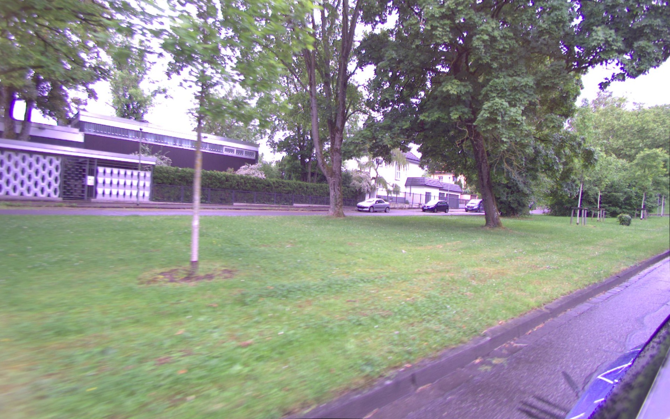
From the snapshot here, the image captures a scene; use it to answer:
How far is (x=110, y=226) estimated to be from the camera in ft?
31.1

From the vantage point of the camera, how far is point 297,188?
33069 mm

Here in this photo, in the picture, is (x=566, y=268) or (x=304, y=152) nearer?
(x=566, y=268)

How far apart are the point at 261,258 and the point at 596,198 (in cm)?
4244

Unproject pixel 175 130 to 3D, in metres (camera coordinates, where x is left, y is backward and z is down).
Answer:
(13.75, -30.71, -6.41)

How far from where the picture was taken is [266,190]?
3084 cm

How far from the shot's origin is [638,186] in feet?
116

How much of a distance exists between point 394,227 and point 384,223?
1.43 meters

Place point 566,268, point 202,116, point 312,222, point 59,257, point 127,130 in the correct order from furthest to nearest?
point 127,130 > point 312,222 > point 566,268 > point 59,257 > point 202,116

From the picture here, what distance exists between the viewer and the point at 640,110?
5030 cm

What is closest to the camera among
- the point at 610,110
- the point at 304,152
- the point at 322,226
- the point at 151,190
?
the point at 322,226

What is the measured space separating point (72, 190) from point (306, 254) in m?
20.9

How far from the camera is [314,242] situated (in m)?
8.48

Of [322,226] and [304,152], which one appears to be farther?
[304,152]

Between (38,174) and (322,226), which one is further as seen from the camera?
(38,174)

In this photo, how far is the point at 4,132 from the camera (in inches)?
841

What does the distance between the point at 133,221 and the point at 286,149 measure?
2872 cm

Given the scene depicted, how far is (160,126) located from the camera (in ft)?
97.9

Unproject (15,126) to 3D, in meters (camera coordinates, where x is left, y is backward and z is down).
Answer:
(21.36, -23.49, -5.14)

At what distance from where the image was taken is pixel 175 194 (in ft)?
83.0

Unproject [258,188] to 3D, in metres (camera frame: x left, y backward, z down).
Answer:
(6.28, -30.04, -1.47)

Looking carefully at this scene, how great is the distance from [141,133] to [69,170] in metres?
8.72

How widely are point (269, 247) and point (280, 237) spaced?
1700mm
